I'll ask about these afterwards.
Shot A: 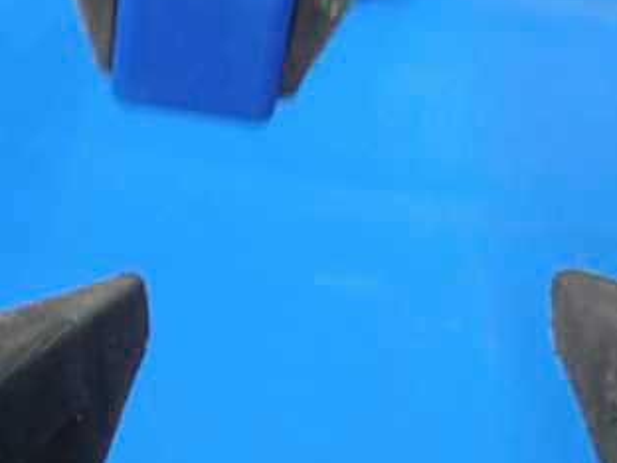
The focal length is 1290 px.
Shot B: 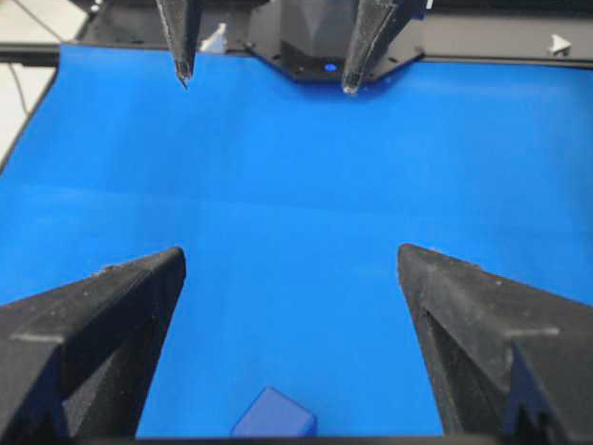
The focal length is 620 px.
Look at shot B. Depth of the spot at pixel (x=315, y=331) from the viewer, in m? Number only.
0.454
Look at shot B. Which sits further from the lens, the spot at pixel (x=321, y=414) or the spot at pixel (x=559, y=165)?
spot at pixel (x=559, y=165)
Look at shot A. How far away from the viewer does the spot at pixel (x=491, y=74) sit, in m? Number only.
0.675
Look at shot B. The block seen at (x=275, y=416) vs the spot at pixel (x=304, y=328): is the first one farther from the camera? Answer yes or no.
No.
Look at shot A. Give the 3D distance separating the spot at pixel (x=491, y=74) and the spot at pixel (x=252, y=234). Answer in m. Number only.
0.188
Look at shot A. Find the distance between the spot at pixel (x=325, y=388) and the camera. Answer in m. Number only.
0.498
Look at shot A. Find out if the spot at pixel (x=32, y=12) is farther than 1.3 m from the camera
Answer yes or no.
No.
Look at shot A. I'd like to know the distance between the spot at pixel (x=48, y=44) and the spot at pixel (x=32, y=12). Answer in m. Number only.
0.029
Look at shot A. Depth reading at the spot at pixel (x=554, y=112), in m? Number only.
0.659
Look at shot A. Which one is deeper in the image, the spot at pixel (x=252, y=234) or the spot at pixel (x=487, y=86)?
spot at pixel (x=487, y=86)
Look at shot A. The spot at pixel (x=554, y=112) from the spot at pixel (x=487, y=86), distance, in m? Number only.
0.037
